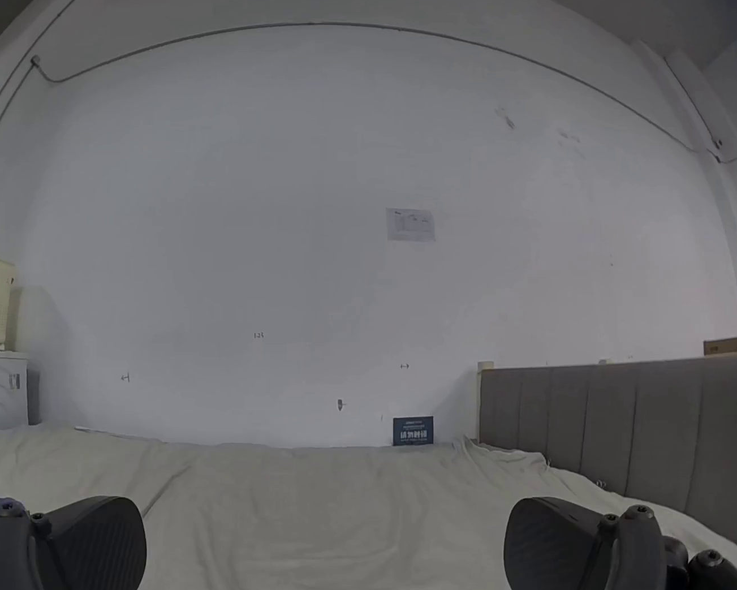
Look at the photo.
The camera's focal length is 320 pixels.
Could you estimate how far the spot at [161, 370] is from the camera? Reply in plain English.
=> Looking through the camera, the spot at [161, 370] is about 3.8 ft away.
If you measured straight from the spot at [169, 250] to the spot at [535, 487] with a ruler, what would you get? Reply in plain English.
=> Taking depth into account, the spot at [169, 250] and the spot at [535, 487] are 5.3 ft apart.
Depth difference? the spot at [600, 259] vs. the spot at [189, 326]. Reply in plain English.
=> Measured from the camera, the spot at [600, 259] sits behind the spot at [189, 326] by 1.4 ft.
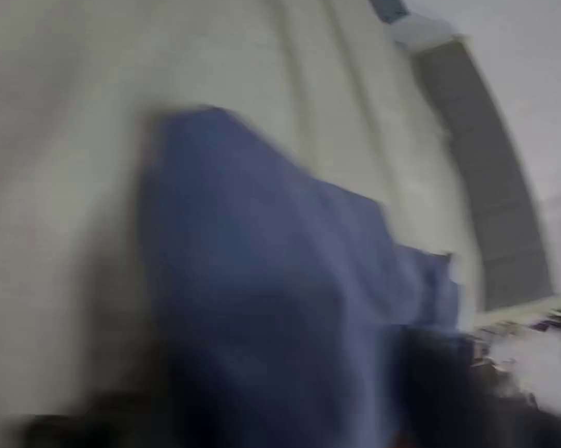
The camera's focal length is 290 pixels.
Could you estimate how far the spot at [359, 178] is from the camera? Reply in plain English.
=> Looking through the camera, the spot at [359, 178] is about 0.8 ft away.
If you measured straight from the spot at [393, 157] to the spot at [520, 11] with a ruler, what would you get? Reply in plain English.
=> Taking depth into account, the spot at [393, 157] and the spot at [520, 11] are 4.6 ft apart.
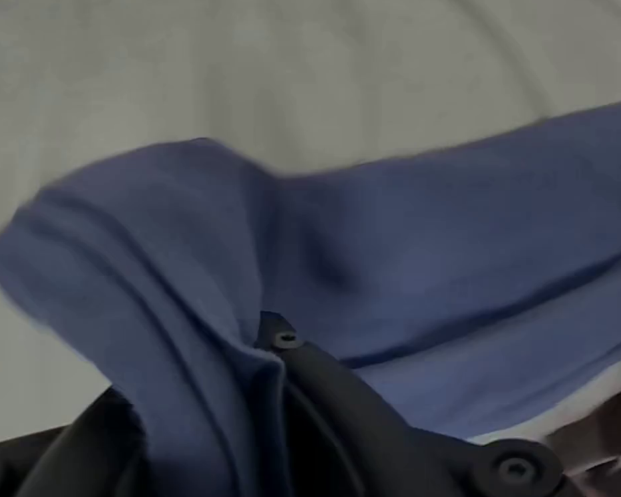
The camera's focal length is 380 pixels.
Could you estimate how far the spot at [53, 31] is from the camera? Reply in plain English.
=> Looking through the camera, the spot at [53, 31] is about 0.7 ft away.
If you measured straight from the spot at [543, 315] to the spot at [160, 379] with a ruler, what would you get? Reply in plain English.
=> Taking depth into account, the spot at [543, 315] and the spot at [160, 379] are 0.6 ft apart.
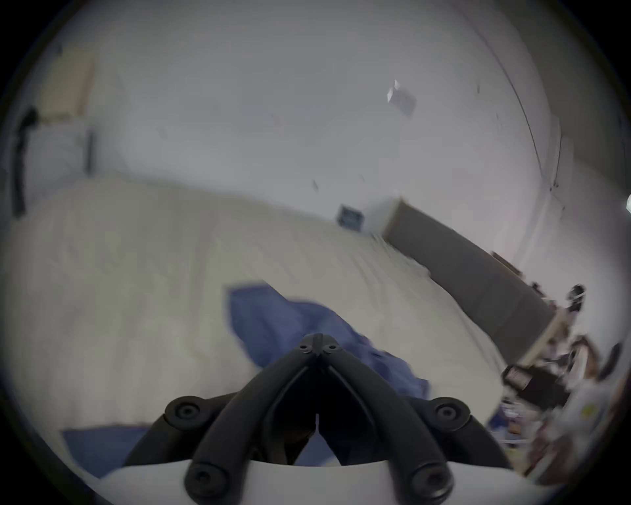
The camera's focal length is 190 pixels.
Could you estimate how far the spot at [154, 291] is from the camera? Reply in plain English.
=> Looking through the camera, the spot at [154, 291] is about 0.9 ft away.
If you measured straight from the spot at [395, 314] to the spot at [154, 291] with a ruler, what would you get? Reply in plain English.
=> Taking depth into account, the spot at [395, 314] and the spot at [154, 291] are 2.1 ft apart.
